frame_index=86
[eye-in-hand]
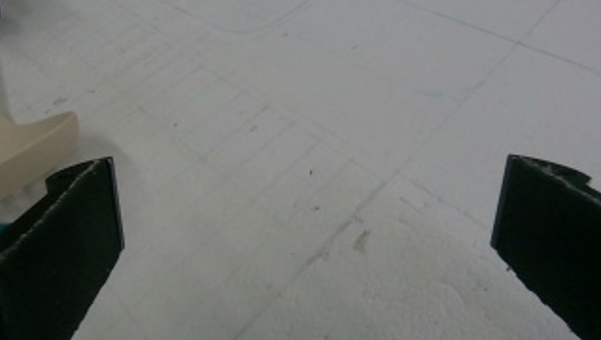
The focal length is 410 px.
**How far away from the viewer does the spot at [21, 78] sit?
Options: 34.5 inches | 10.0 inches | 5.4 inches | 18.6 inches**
10.0 inches

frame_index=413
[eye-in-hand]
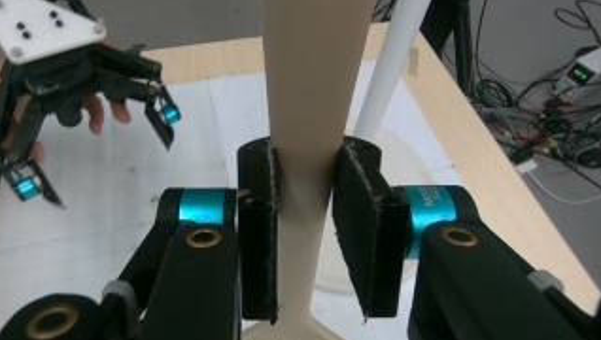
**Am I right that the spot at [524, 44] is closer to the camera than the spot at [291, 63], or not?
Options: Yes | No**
No

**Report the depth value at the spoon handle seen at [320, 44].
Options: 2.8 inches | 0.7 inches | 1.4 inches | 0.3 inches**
2.8 inches

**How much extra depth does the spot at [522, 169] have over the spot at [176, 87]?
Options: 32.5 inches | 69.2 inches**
32.5 inches

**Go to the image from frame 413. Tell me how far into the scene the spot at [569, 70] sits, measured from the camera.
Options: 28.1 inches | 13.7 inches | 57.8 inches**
57.8 inches

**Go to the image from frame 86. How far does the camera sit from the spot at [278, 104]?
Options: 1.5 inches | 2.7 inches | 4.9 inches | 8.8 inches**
8.8 inches

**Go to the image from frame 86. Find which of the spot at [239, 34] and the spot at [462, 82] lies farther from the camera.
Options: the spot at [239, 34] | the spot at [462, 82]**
the spot at [239, 34]

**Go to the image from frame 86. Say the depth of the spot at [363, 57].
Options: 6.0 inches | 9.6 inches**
9.6 inches

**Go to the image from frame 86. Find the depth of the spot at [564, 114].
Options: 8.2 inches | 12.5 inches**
8.2 inches

